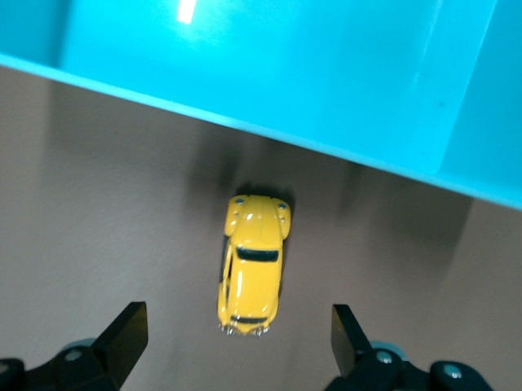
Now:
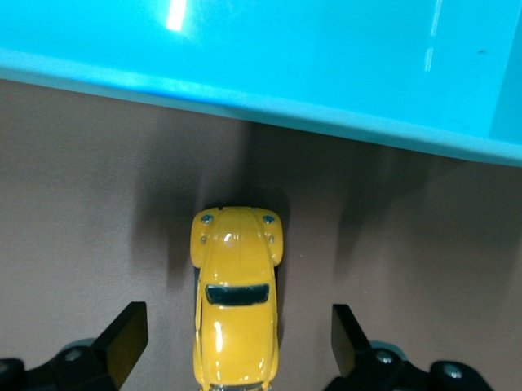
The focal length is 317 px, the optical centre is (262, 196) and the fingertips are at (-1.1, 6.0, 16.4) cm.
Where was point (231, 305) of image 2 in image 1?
[252, 260]
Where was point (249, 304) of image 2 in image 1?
[264, 261]
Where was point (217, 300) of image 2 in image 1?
[243, 256]
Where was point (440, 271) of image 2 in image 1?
[398, 258]
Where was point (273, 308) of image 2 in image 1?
[280, 267]
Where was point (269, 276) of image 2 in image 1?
[279, 245]
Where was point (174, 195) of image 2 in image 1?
[215, 180]
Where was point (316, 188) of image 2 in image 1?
[316, 188]
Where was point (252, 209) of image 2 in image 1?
[271, 198]
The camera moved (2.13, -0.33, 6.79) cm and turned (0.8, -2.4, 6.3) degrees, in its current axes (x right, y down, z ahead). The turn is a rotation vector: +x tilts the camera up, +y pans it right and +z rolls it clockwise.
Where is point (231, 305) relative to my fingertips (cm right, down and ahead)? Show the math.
Same point in image 1: (252, 260)
Lens distortion: small
With the camera's turn undone = (252, 260) rotated by (-0.8, 2.4, -6.3) degrees = (273, 265)
Shift in x = 273 - 231 = 42 px
Pixels from centre = 273 - 262 = 11 px
Depth = (focal length · move right - pixels from centre · move ahead) / shift = (317 · 2.13 - 11 · 6.79) / 42 = (675.21 - 74.69) / 42 = 600.52 / 42 = 14.3 cm
Right of the camera = (x - centre x) · depth / focal length = (231 - 262) · 14.3 / 317 = -1.4 cm
Down from the camera = (y - centre y) · depth / focal length = (305 - 196) · 14.3 / 317 = 4.9 cm
Offset = (right, down, depth) - fingertips = (-1.4, 4.9, 14.3) - (-1.1, 6.0, 16.4) = (-0.3, -1.1, -2.1) cm
If I closed now, would that point be between the fingertips? maybe
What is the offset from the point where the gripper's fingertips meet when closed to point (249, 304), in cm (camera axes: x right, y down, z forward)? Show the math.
Same point in image 1: (264, 261)
Lens distortion: small
With the camera's turn undone = (264, 261) rotated by (-0.8, 2.4, -6.3) degrees = (285, 264)
Shift in y = 264 - 304 = -40 px
Pixels from centre = 264 - 196 = 68 px
Depth = (focal length · move down - pixels from centre · move ahead) / shift = (317 · (-0.33) - 68 · 6.79) / (-40) = (-104.61 - 461.72) / (-40) = -566.33 / (-40) = 14.2 cm
Right of the camera = (x - centre x) · depth / focal length = (249 - 262) · 14.2 / 317 = -0.6 cm
Down from the camera = (y - centre y) · depth / focal length = (304 - 196) · 14.2 / 317 = 4.8 cm
Offset = (right, down, depth) - fingertips = (-0.6, 4.8, 14.2) - (-1.1, 6.0, 16.4) = (0.5, -1.2, -2.2) cm
If I closed now, would that point be between the fingertips? maybe
